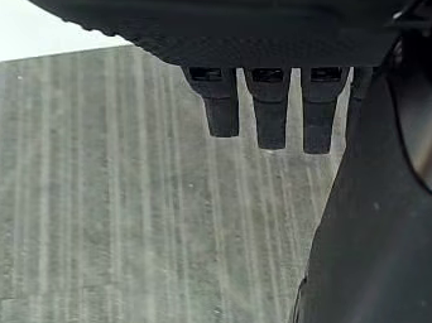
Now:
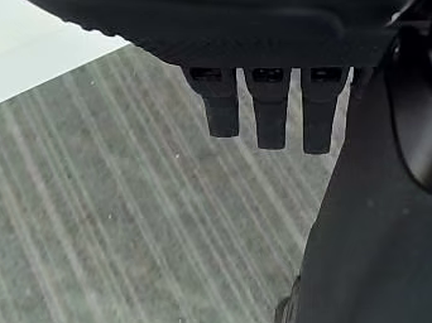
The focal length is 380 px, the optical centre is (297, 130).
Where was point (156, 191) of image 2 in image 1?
[237, 179]
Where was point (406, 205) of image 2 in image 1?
on the gripper
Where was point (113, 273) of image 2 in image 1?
[174, 240]
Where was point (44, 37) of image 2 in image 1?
hidden
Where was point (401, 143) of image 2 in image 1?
on the gripper
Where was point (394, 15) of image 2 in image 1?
on the gripper
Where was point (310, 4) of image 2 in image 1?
on the gripper
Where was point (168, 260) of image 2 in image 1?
[226, 249]
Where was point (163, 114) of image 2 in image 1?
hidden
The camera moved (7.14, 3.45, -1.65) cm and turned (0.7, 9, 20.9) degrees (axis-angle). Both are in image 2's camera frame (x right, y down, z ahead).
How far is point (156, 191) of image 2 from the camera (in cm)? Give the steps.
In image 1: (237, 179)
Lens distortion: small
Without the rotation = (237, 179) rotated by (-0.7, -9, -20.9) degrees = (198, 215)
Shift in x = 198 - 156 = 42 px
Pixels from centre = 198 - 297 = -99 px
Depth = (focal length * move right - pixels from centre * move ahead) / shift = (380 * 7.14 - (-99) * (-1.65)) / 42 = (2713.2 - 163.35) / 42 = 2549.85 / 42 = 60.7 cm
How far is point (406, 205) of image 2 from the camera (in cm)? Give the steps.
In image 1: it moves with the camera, so can't triangulate
Depth ≈ 6.0 cm
